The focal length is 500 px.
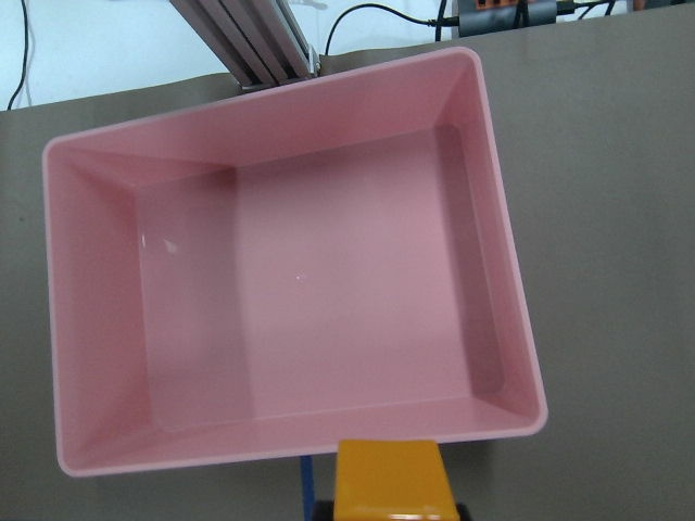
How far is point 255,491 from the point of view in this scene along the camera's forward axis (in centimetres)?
41.5

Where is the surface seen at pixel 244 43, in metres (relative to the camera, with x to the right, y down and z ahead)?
(-0.077, -0.159, 0.371)

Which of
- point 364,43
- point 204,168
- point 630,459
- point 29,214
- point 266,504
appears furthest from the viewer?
point 364,43

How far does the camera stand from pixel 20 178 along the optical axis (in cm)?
50.2

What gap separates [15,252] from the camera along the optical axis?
0.49 meters

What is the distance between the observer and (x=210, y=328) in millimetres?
438

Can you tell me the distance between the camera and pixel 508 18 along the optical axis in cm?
50.2

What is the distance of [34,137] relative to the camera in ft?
1.66

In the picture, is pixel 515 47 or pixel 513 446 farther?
pixel 515 47

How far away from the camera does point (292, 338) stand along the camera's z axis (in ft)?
1.39

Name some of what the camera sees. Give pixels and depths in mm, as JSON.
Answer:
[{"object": "box", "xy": [272, 450], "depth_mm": 318}, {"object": "orange block", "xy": [393, 484], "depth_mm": 136}]

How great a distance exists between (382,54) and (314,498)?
1.244 feet

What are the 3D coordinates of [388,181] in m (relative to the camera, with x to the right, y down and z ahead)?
(0.033, -0.065, 0.426)

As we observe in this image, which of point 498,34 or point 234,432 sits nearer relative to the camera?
point 234,432

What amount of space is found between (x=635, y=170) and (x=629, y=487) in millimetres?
238

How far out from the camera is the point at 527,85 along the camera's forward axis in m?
0.41

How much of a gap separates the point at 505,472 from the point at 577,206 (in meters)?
0.21

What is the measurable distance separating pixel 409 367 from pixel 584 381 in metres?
0.13
